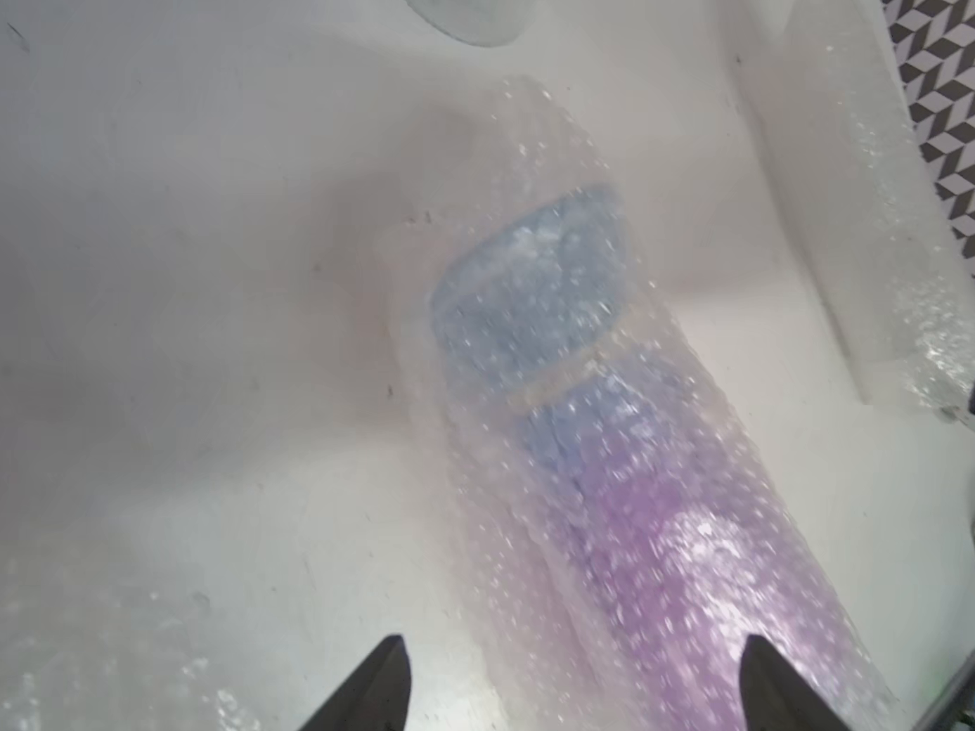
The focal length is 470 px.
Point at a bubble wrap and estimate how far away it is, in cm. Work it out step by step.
Position in the image: (862, 209)
Edge pixels: (789, 19), (940, 407)
Size in pixels = sqrt((940 - 789)**2 + (407 - 19)**2) = 416 px
Physical size ~ 31.1 cm
Depth = focal length * physical size / size in pixels = 470 * 31.1 / 416 = 35.1 cm
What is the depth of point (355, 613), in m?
0.201
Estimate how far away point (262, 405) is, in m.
0.196
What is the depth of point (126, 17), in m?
0.194
